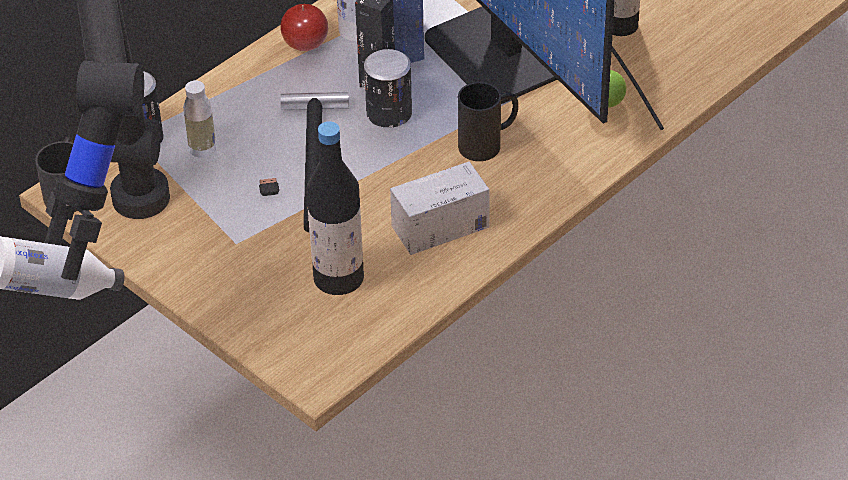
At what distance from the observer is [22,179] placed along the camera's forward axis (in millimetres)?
3724

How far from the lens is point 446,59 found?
3.495 metres

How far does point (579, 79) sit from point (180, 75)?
0.929 m

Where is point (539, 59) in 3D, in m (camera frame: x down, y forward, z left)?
(-0.289, 3.381, -0.185)

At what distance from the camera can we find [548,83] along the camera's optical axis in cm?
346.0

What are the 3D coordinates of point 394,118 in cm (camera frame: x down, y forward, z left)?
(-19.4, 337.5, 4.7)

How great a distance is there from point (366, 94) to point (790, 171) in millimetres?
1365

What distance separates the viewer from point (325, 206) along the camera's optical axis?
118.47 inches

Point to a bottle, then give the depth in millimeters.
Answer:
[199,120], 3297 millimeters

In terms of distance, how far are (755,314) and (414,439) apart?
2.410ft

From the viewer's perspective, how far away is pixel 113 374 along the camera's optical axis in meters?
4.066

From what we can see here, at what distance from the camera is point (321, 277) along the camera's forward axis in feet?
10.251

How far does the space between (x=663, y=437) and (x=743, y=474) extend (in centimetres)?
16.5

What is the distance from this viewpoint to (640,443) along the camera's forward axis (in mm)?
3925

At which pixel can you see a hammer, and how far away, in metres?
(312, 122), 3.369 metres

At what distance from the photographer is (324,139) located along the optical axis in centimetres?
294.7

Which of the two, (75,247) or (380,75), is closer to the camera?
(75,247)

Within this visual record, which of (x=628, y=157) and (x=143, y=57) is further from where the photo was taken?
(x=143, y=57)

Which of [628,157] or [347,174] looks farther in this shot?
[628,157]
